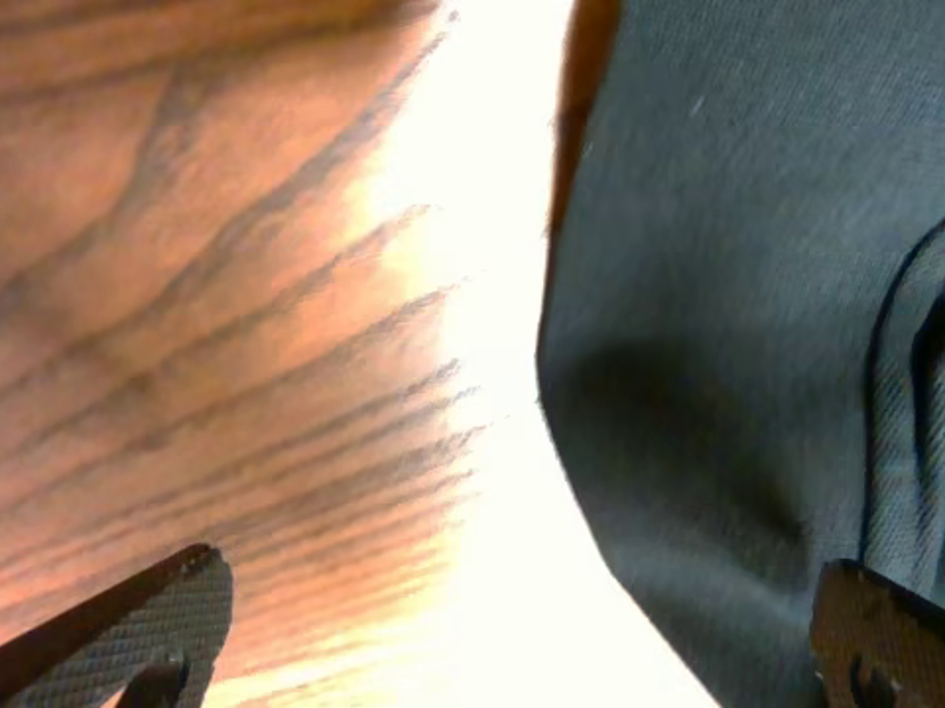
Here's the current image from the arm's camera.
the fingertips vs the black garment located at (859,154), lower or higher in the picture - lower
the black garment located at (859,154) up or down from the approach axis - up
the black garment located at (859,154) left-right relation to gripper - right
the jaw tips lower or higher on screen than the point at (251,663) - higher
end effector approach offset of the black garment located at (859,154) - 3.0cm
